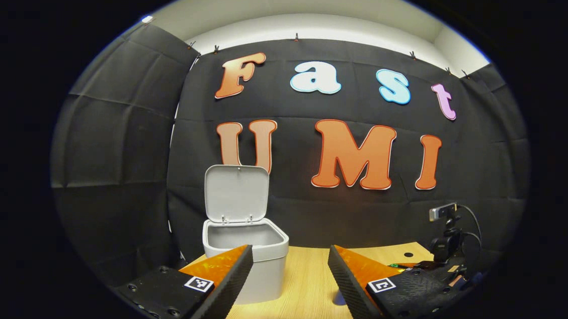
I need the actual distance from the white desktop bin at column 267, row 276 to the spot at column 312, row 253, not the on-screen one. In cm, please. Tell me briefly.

44.4 centimetres

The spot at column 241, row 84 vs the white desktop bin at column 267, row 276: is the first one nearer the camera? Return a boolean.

False

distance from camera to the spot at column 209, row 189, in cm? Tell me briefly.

Around 44.1 centimetres.

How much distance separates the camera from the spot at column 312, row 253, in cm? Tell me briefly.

Roughly 68.1 centimetres from the viewpoint.

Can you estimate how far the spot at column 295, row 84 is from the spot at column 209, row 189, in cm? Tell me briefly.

64.4 centimetres or so.

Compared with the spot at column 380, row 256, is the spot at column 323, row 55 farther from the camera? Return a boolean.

True

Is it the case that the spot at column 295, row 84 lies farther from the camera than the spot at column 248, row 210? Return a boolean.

True

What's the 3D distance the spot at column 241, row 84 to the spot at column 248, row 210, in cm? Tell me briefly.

Looks like 71.7 centimetres.

